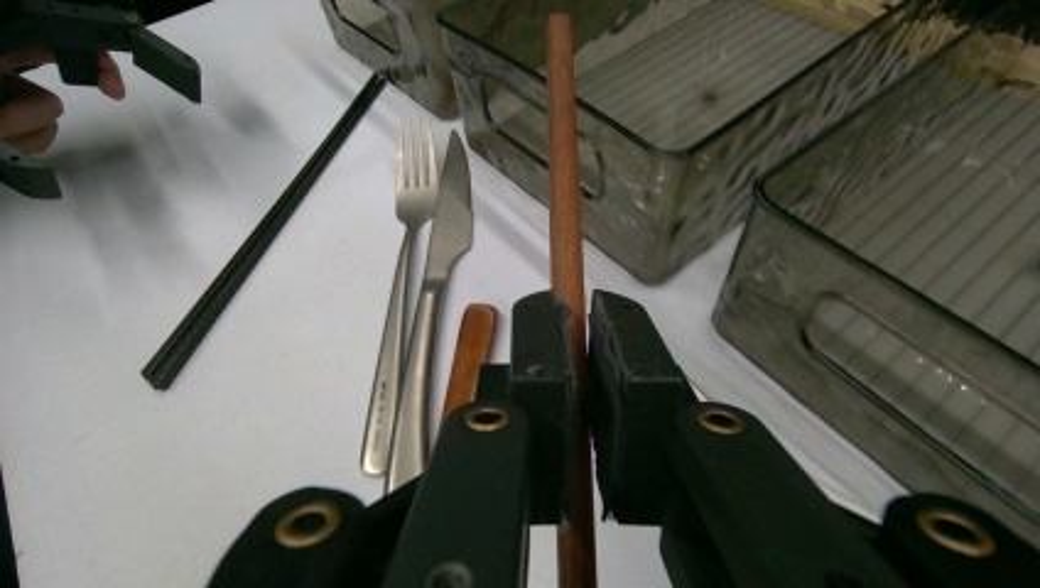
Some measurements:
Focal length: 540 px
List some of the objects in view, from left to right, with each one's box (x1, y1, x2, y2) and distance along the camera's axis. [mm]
- black chopstick: [142, 74, 385, 390]; 239 mm
- clear gray plastic bin: [321, 0, 459, 120]; 307 mm
- silver fork: [361, 120, 439, 475]; 304 mm
- silver knife: [385, 132, 473, 492]; 276 mm
- clear gray plastic bin: [439, 0, 959, 282]; 316 mm
- clear gray plastic bin: [714, 29, 1040, 544]; 242 mm

